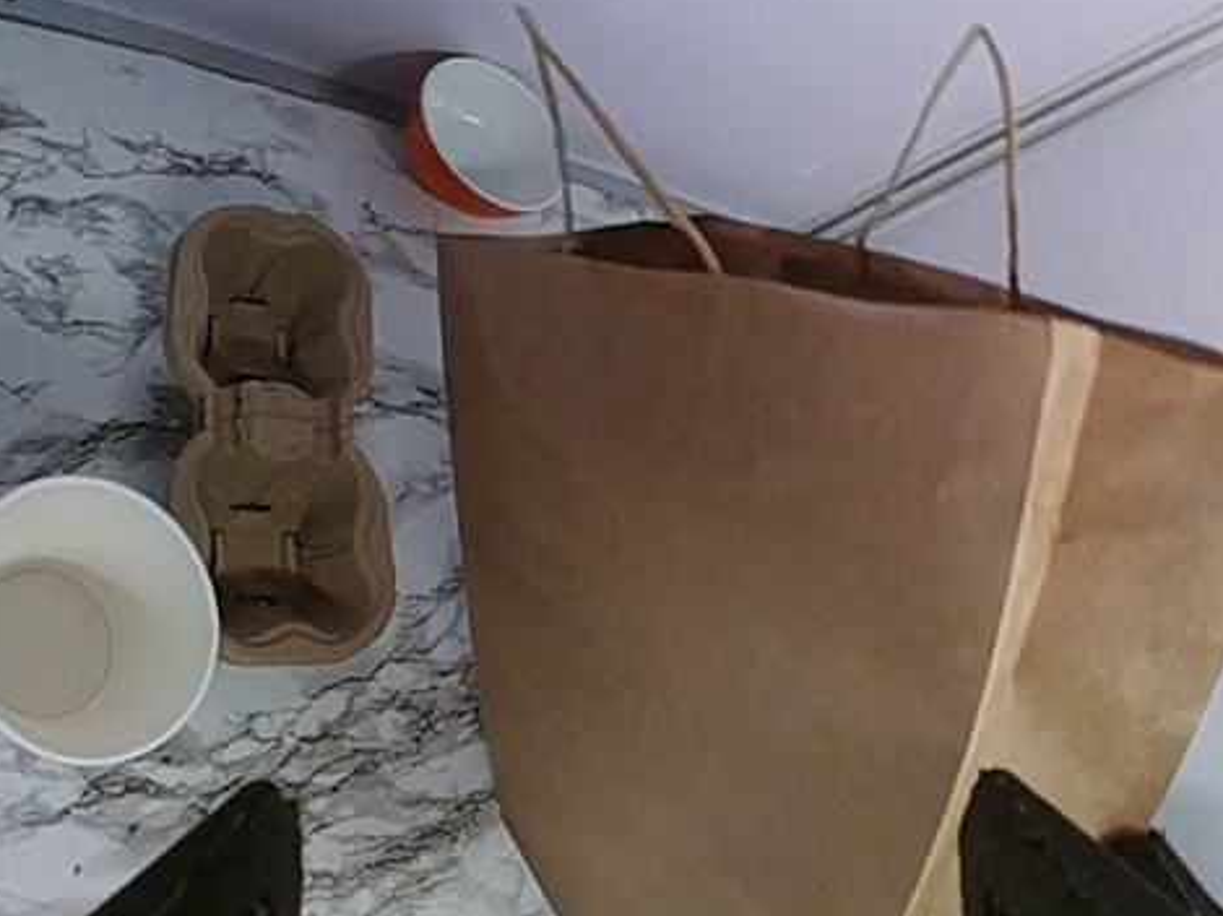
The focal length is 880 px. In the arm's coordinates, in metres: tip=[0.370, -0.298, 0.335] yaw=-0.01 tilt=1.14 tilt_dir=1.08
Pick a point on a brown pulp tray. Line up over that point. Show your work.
Brown pulp tray: pixel (277, 498)
Where the gripper would land: (85, 778)
Gap right in the image ≈ 0.068 m
Gap up in the image ≈ 0.144 m
Image right, in the arm's axes = (cos(yaw), sin(yaw)) = (cos(-0.01), sin(-0.01)) = (1.000, -0.010)
Image up, in the arm's axes = (-sin(yaw), cos(yaw)) = (0.010, 1.000)
Move = gap right × image right + gap up × image up = 0.068 × (1.000, -0.010) + 0.144 × (0.010, 1.000) = (0.069, 0.143) m
New position = tip + move = (0.370, -0.298) + (0.069, 0.143) = (0.439, -0.155) m
Distance to move = √(0.069² + 0.143²) = 0.159 m
Lined up before moving (within 0.02 m)? 0.159 ≥ 0.02, so no
